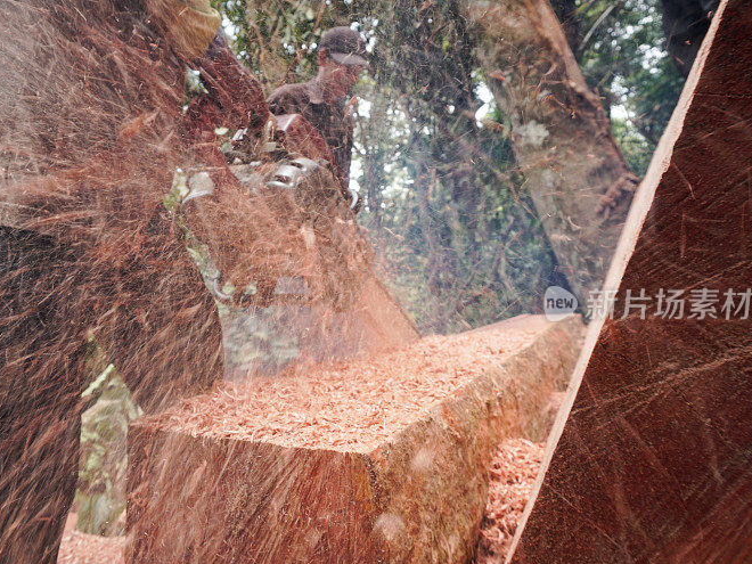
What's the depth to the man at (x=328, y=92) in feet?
7.9 ft
